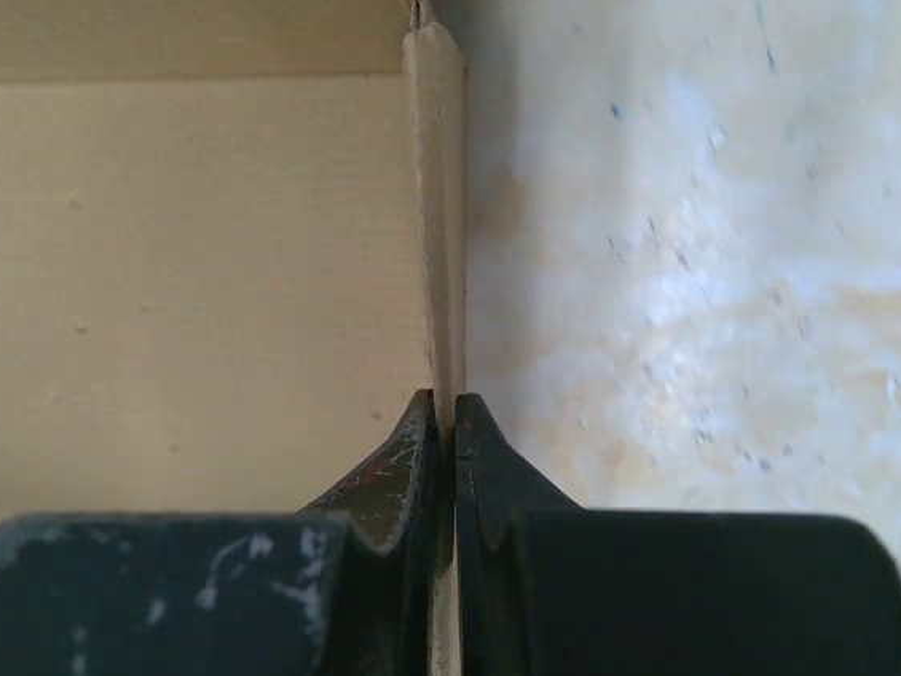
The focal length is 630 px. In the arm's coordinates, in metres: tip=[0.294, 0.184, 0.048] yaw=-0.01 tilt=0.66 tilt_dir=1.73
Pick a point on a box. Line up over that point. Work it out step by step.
Box: pixel (208, 260)
Spot straight below the gripper: (462, 376)
Error right in the picture ~ -0.074 m
Error up in the picture ~ 0.032 m
Picture right, in the arm's axes = (cos(yaw), sin(yaw)) = (cos(-0.01), sin(-0.01)) = (1.000, -0.010)
Picture up, in the arm's axes = (-sin(yaw), cos(yaw)) = (0.010, 1.000)
Move = error right * picture right + error up * picture up = -0.074 * (1.000, -0.010) + 0.032 * (0.010, 1.000) = (-0.074, 0.033) m
New position = tip + move = (0.294, 0.184) + (-0.074, 0.033) = (0.220, 0.217) m
Distance to move = sqrt((-0.074)**2 + 0.033**2) = 0.081 m
Already lined up (within 0.02 m)? 0.081 >= 0.02, so no
